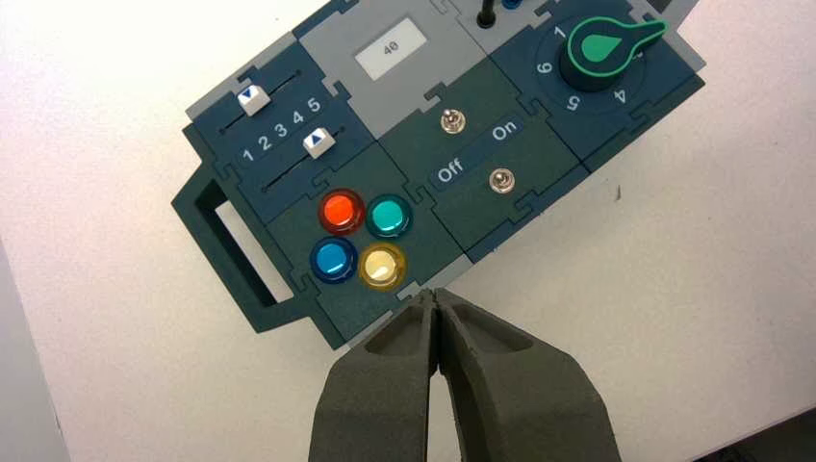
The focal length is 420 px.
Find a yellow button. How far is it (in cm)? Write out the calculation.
Location: (382, 267)
Edges: (377, 289), (387, 242)
Size in the image = √((387 − 377)² + (289 − 242)²) = 48 px
Actual size ≈ 3.0 cm
Depth = focal length × actual size / size in the image = 420 × 3.0 / 48 = 26.2 cm
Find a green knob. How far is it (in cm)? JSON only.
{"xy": [604, 50], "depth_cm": 25.9}
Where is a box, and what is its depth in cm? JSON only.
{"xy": [337, 319], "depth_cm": 26.7}
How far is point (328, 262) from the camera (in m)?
0.27
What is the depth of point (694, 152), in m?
0.36
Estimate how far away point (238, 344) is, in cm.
37.0
